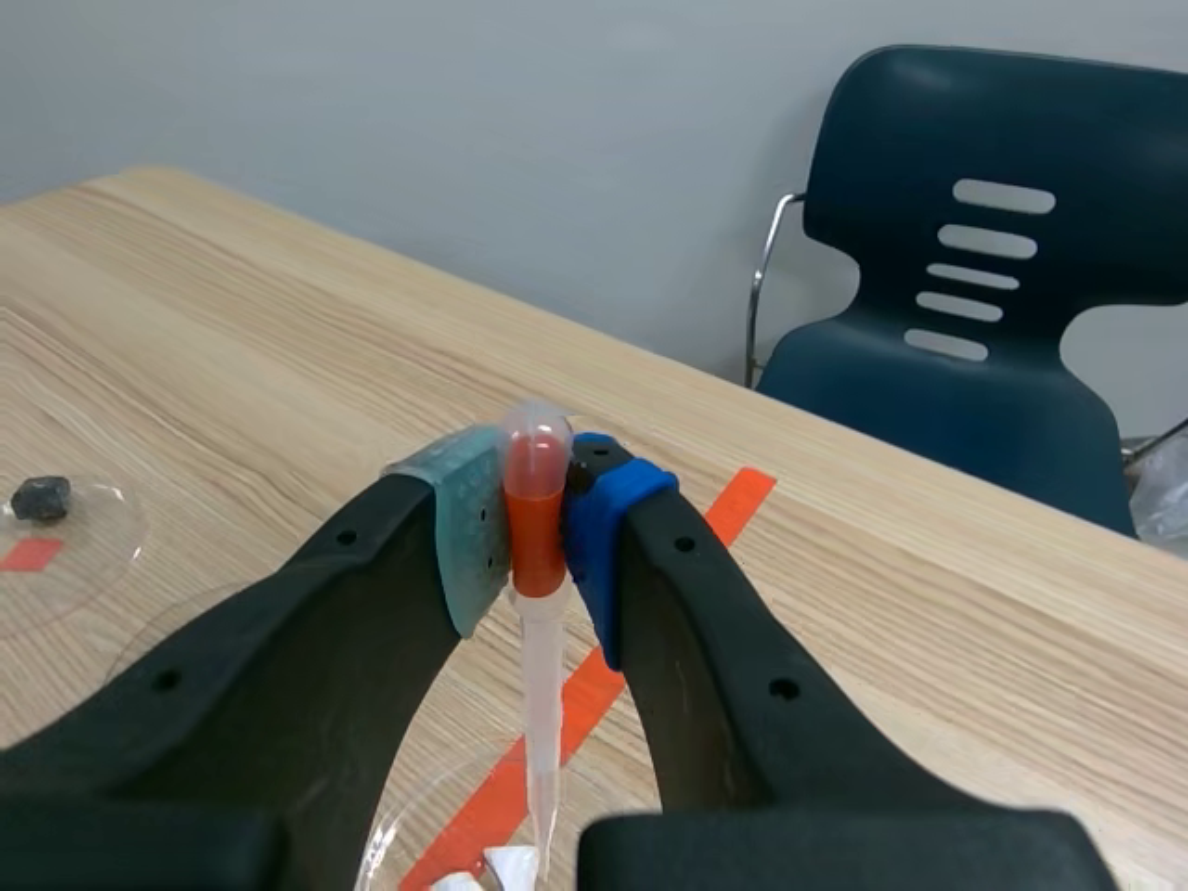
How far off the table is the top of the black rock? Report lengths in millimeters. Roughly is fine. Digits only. 20
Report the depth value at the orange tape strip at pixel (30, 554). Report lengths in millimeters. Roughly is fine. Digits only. 330
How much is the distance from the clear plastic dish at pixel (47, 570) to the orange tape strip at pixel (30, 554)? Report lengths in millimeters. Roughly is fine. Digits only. 16
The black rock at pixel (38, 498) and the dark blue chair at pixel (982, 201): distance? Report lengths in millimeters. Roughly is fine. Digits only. 927
